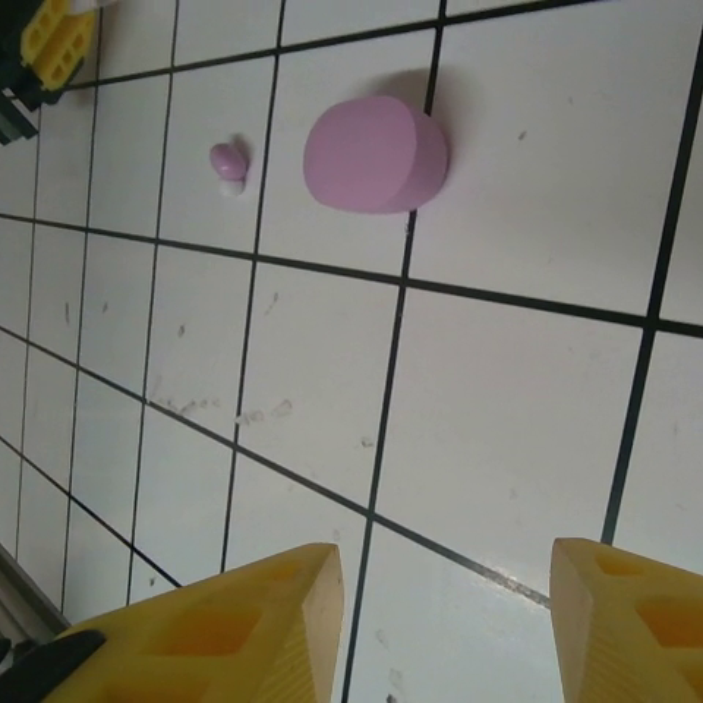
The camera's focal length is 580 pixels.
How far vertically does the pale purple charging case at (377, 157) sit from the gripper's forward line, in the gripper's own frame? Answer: 4.4 cm up
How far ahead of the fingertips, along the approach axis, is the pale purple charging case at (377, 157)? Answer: 15.2 cm
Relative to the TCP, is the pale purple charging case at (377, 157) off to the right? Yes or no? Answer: No
